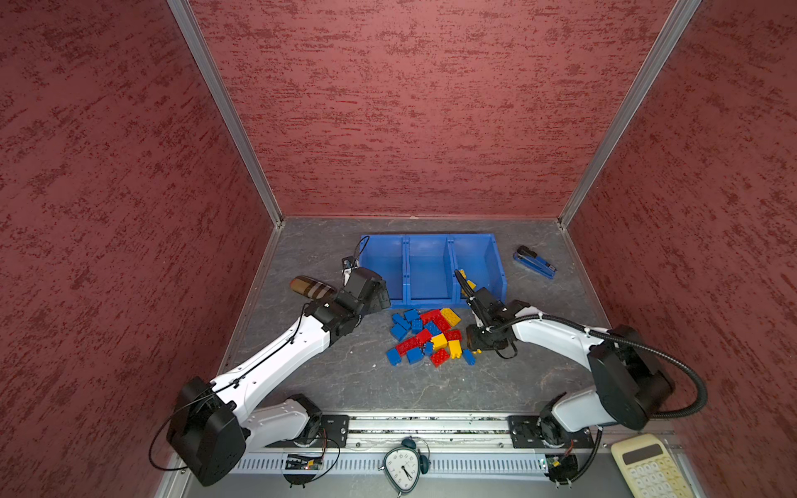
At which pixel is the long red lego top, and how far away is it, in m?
(436, 316), 0.945 m
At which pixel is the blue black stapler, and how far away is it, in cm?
(528, 258), 107.6 cm
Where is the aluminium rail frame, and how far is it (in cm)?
(453, 455), 73.7 cm
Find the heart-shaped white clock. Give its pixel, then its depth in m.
(403, 466), 0.681 m
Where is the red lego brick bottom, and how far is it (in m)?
(438, 358), 0.862 m
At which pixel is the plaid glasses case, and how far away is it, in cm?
(308, 287), 99.0 cm
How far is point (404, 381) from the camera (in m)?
0.844
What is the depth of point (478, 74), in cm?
83.1
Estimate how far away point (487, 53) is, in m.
0.789
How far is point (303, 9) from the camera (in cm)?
72.5
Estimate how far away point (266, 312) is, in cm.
97.6
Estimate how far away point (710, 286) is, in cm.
67.0
